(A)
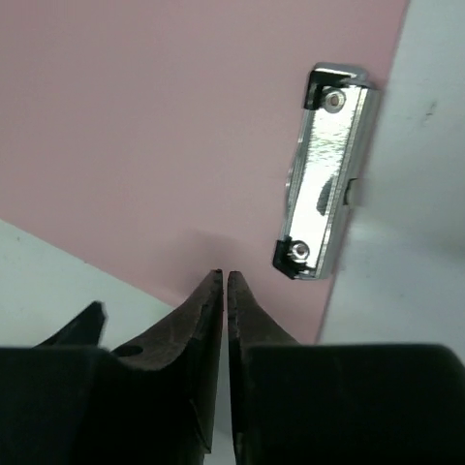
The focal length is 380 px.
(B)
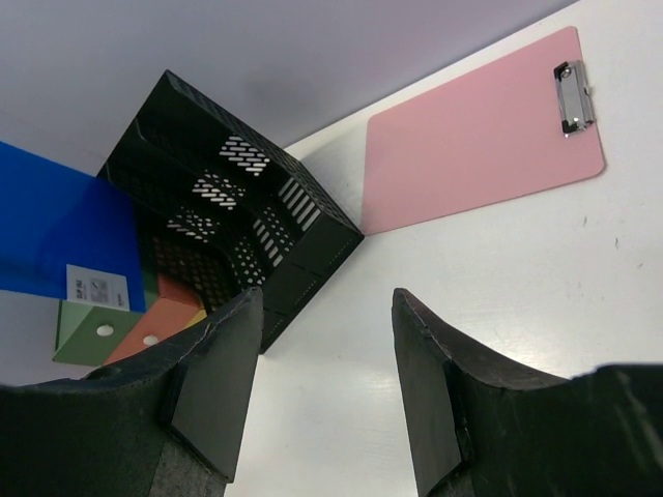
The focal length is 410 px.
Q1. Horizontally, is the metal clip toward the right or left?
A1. right

